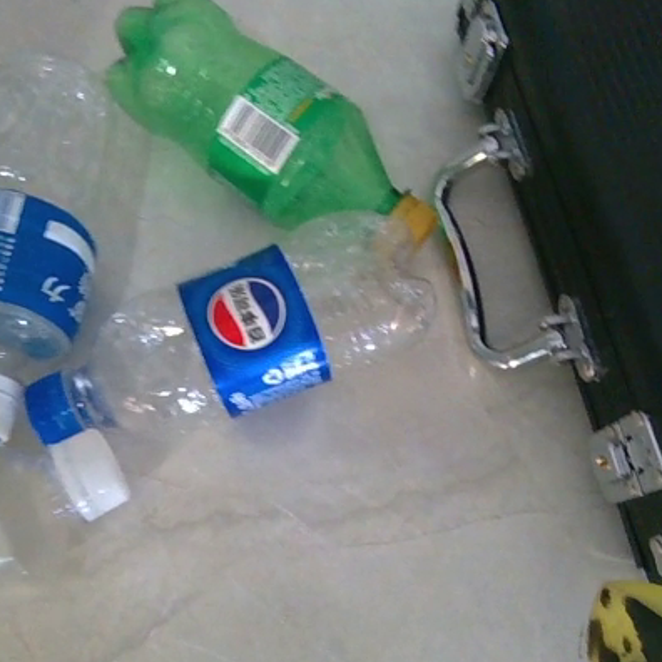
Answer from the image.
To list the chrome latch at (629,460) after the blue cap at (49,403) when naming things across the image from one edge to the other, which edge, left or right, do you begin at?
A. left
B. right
A
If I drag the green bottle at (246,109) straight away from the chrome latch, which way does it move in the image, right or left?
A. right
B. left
B
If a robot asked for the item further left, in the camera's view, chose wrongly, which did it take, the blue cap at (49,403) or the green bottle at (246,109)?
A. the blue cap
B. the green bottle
B
